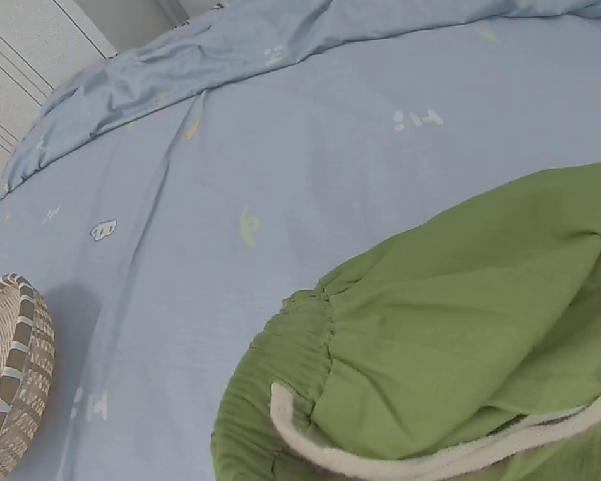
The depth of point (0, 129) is 44.2 inches.
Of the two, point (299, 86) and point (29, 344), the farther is point (299, 86).
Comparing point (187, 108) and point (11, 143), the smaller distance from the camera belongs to point (187, 108).
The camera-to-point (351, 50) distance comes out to 18.4 inches.
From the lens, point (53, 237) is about 17.9 inches away.
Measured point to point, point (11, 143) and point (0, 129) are 3.7 inches apart.
